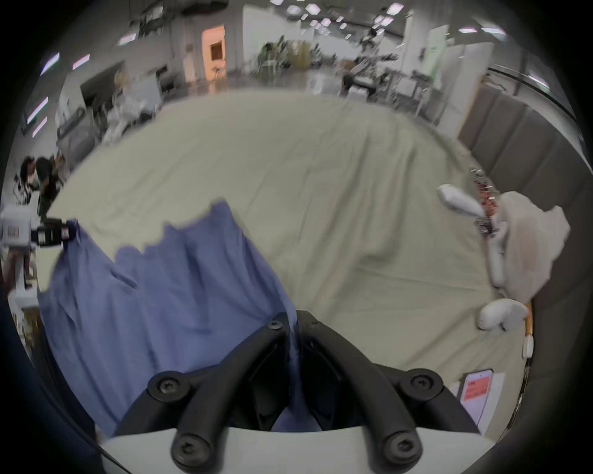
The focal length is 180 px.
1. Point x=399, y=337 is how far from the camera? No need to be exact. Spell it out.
fourteen centimetres
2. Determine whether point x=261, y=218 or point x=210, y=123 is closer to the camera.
point x=261, y=218
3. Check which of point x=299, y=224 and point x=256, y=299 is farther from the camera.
point x=299, y=224
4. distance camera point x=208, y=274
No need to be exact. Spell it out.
fifteen centimetres
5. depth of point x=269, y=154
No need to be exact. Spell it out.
twenty-eight centimetres
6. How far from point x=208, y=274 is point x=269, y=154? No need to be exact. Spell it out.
twenty-two centimetres
